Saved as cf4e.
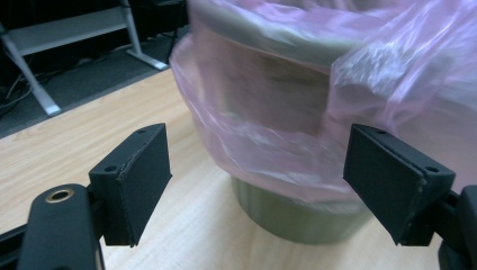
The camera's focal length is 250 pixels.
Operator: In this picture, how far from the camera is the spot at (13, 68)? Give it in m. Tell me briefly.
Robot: Roughly 1.50 m from the viewpoint.
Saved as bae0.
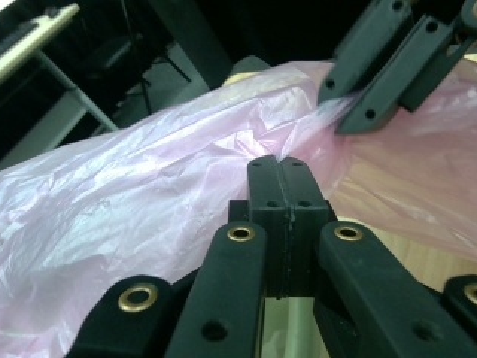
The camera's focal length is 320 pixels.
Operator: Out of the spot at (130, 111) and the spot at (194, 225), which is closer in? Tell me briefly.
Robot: The spot at (194, 225), I think.
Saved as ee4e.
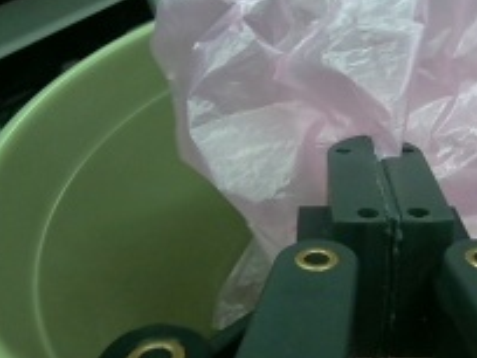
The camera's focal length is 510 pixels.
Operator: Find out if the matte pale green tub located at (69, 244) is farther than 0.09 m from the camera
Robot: Yes
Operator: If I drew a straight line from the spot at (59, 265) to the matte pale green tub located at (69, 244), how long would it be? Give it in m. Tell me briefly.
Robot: Roughly 0.01 m in a straight line.
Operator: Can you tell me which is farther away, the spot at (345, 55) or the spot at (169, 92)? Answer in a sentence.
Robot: The spot at (169, 92) sits farther back.
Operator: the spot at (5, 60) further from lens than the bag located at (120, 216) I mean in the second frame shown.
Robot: Yes
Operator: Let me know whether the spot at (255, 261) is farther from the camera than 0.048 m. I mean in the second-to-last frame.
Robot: Yes
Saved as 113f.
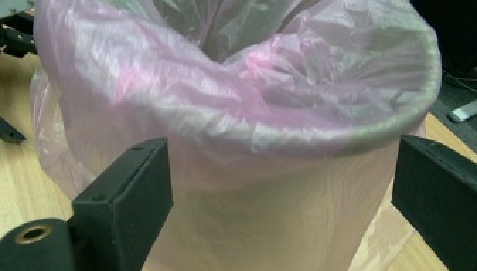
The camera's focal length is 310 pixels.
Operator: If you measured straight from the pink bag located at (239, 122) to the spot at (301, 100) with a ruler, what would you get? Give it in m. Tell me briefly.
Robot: Around 0.05 m, point to point.
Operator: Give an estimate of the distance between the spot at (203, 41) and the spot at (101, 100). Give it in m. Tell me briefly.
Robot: roughly 0.11 m
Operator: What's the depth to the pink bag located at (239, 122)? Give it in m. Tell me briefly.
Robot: 0.11 m from the camera.
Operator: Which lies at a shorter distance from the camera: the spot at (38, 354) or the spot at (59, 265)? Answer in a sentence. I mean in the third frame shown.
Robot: The closer one is the spot at (38, 354).
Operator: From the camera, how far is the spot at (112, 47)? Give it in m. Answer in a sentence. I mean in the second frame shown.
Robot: I'd say 1.84 m.
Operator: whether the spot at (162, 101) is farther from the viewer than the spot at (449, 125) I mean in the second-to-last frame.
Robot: Yes
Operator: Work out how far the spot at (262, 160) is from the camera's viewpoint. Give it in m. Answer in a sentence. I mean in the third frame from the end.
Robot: I'd estimate 0.12 m.
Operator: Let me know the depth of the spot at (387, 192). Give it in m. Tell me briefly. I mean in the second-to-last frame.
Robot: Roughly 0.09 m from the viewpoint.
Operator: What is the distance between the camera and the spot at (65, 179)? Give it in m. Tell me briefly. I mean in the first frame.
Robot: Roughly 0.29 m from the viewpoint.
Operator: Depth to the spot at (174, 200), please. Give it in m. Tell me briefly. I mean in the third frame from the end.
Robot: Somewhere near 0.15 m.
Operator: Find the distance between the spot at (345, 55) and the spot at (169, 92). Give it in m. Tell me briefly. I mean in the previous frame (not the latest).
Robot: Best guess: 0.13 m.
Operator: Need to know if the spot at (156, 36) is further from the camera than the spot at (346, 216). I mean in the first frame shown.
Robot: Yes
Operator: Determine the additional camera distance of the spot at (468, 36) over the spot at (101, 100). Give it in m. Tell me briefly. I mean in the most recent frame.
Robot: About 1.37 m.
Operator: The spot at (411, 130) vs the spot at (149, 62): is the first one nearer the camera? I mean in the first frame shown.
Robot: Yes
